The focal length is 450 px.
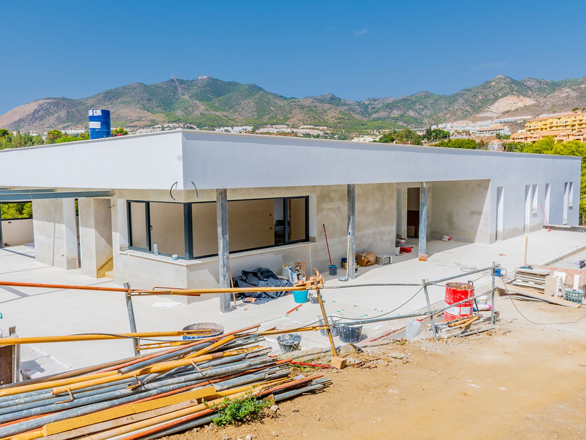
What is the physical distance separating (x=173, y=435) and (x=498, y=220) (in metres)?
20.3

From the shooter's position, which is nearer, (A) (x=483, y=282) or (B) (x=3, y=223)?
(A) (x=483, y=282)

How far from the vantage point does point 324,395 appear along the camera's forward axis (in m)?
5.48

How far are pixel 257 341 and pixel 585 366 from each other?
534 centimetres

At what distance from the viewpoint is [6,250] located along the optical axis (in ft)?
65.6

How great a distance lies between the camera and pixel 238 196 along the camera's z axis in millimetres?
12028

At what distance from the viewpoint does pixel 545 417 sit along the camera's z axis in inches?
205

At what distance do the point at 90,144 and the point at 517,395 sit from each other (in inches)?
416

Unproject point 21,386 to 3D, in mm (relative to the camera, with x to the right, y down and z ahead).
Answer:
(-2663, 1631, 4392)

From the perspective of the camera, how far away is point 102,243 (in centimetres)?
1383

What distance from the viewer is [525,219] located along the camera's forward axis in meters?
23.9

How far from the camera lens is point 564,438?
471 centimetres

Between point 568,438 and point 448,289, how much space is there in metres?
4.99

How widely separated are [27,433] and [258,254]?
352 inches

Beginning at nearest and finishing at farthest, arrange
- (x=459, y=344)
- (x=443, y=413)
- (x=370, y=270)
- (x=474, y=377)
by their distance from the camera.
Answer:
(x=443, y=413)
(x=474, y=377)
(x=459, y=344)
(x=370, y=270)

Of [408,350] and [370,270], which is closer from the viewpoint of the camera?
[408,350]

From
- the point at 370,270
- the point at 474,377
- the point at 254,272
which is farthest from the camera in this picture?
the point at 370,270

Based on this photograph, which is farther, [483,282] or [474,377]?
[483,282]

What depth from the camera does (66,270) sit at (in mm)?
15081

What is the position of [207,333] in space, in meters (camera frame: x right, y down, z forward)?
(-1.30, 1.72, 6.83)

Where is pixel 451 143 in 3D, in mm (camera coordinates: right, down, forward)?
(24848, -11994, 71297)

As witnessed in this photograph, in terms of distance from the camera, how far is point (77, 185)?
39.7ft

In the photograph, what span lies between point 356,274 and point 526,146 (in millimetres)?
74413
